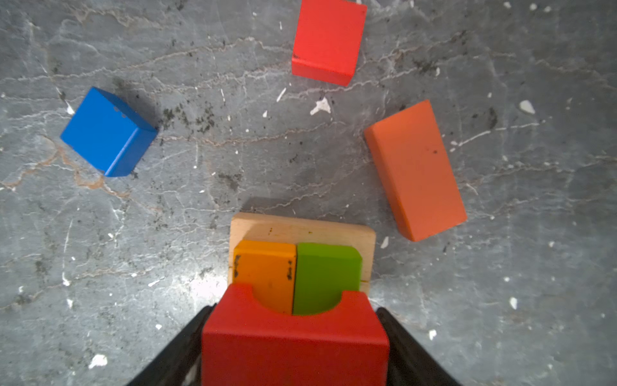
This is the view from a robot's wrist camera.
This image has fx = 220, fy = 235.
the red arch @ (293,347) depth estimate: 7cm.
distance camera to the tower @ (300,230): 11cm.
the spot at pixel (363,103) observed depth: 12cm.
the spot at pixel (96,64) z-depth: 12cm.
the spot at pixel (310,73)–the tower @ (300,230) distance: 7cm.
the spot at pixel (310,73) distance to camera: 11cm.
